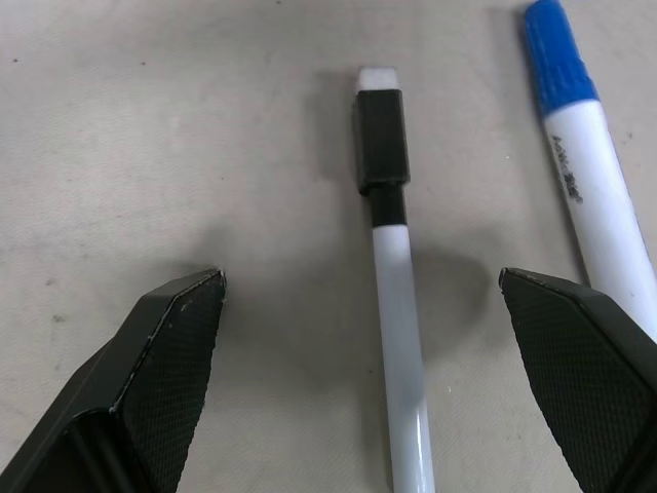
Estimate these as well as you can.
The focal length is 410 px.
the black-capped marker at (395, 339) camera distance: 9.4 centimetres
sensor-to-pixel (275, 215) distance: 10.5 centimetres
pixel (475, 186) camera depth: 11.1 centimetres
